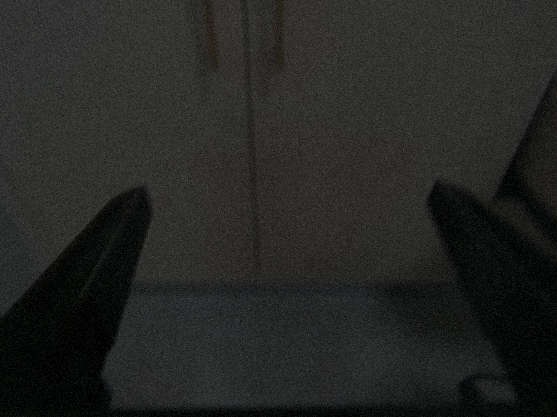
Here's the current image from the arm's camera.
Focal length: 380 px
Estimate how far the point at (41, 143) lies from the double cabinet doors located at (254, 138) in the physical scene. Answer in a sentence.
It comes to 31.8 cm.
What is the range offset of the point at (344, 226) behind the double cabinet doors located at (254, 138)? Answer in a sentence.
Depth difference is 11.3 cm.
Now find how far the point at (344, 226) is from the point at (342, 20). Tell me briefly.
About 33.3 cm, straight-line.
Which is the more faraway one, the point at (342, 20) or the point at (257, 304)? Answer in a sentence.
I'd go with the point at (257, 304).
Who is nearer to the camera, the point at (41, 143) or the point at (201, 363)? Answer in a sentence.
The nearer one is the point at (41, 143).
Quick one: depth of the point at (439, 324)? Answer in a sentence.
It's 78.7 cm away.
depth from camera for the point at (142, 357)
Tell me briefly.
Roughly 73.2 cm from the viewpoint.
